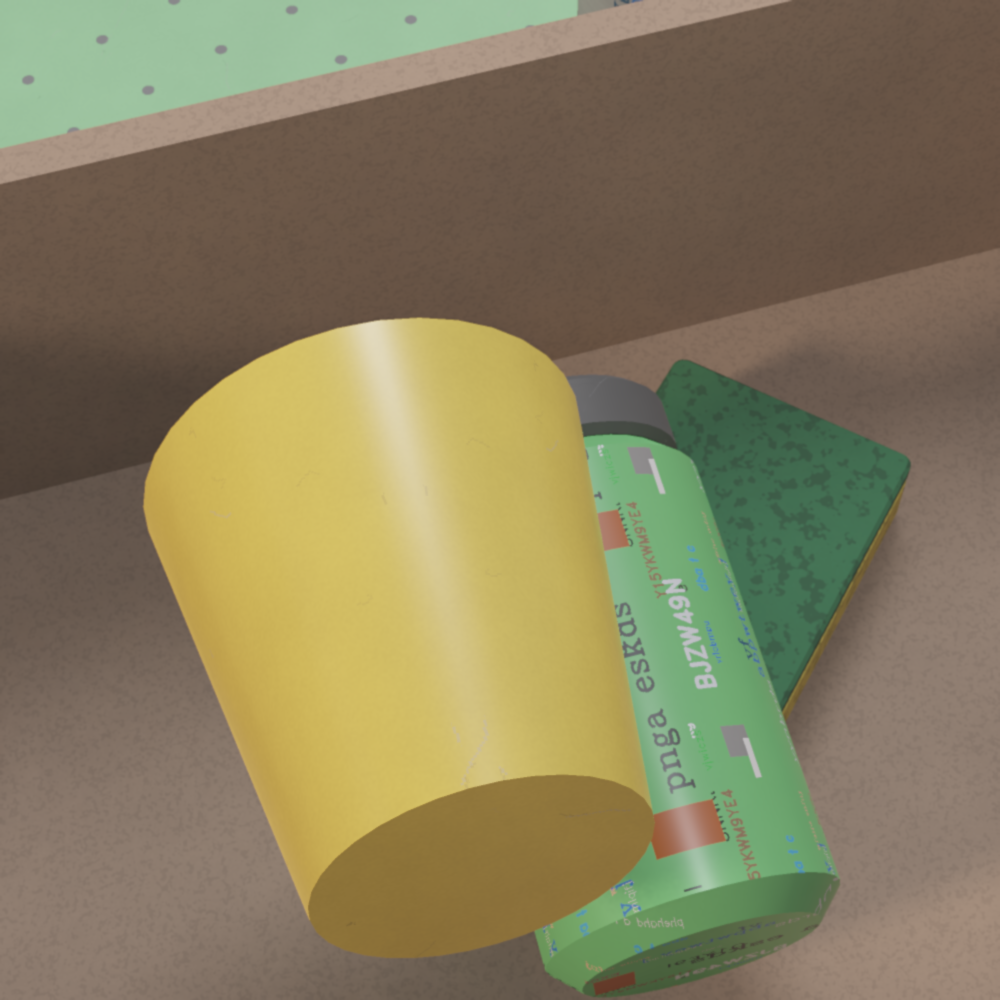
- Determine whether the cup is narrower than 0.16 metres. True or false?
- True
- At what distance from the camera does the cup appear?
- 0.325 metres
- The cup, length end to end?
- 0.113 metres
